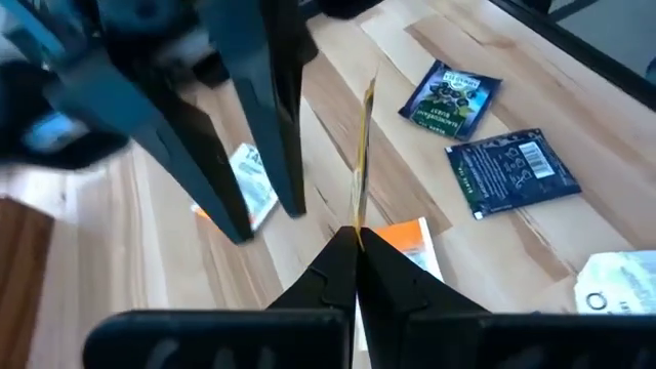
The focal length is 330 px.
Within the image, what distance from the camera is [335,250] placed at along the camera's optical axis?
0.283ft

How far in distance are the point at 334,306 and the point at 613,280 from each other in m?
0.228

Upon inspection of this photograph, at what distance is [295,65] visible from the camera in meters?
0.142

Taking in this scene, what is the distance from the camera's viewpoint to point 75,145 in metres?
0.154

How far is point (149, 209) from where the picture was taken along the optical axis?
31.2 cm

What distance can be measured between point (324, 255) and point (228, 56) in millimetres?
73

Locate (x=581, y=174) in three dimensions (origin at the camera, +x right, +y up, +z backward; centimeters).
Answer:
(18.6, 0.9, -24.3)

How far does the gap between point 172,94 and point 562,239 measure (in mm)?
250

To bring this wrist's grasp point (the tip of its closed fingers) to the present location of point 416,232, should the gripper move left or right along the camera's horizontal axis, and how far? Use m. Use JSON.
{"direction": "right", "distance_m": 0.054}

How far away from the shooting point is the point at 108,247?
30.0 centimetres

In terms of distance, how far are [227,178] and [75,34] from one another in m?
0.070

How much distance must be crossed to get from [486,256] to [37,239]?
1.270 ft

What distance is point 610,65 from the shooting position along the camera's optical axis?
0.283m

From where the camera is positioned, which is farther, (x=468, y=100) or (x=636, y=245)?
(x=468, y=100)

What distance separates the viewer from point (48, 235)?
31.8 cm

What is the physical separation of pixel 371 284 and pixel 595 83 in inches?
12.35

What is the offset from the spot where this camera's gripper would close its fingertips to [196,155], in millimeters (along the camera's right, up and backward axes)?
(-58, 31, -9)

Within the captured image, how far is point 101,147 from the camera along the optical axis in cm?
16.4

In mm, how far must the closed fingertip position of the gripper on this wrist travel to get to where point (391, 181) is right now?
170

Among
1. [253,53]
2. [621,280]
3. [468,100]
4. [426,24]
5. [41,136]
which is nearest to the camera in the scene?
[253,53]

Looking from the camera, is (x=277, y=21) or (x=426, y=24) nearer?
(x=277, y=21)

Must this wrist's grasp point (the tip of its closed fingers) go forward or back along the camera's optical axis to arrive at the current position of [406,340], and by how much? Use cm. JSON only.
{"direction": "back", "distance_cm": 4.9}

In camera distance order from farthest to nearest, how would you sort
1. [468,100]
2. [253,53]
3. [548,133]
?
[468,100]
[548,133]
[253,53]

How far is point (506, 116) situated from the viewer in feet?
0.925

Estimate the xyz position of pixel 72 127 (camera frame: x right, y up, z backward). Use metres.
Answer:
(-0.113, 0.026, -0.144)

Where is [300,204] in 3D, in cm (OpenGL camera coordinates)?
(-1.0, -0.6, -11.6)

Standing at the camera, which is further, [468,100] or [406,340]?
[468,100]
